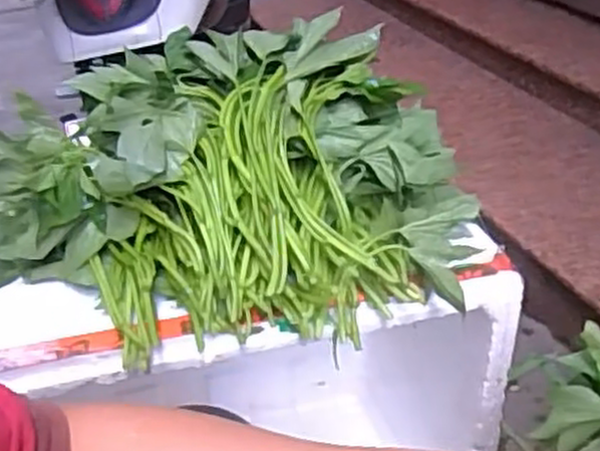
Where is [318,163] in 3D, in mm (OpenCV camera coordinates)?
(16, -56, 697)

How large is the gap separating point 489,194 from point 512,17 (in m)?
0.690

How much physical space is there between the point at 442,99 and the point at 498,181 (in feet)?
1.139

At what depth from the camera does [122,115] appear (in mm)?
639

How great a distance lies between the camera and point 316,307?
2.129ft

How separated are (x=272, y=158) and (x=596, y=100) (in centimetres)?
107.2

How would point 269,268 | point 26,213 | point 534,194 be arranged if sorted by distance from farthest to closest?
point 534,194 > point 26,213 > point 269,268

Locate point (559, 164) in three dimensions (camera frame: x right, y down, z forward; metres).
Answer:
(0.471, -0.114, 1.474)

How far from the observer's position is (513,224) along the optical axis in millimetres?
1294

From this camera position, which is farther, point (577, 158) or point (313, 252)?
point (577, 158)

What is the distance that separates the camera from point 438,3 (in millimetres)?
1999

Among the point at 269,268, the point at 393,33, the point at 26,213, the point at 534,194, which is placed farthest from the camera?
the point at 393,33

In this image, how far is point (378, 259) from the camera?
0.658m

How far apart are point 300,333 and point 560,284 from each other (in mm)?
675

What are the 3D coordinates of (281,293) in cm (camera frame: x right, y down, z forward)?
(-1.6, 5.5, 63.0)

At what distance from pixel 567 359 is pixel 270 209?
0.859 ft

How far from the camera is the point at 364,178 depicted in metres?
0.715

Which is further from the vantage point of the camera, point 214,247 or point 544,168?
point 544,168

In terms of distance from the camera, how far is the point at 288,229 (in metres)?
0.650

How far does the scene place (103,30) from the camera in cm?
118.5

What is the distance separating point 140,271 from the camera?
63.1 centimetres

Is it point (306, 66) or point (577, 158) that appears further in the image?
point (577, 158)

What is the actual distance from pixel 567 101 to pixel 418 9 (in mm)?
535
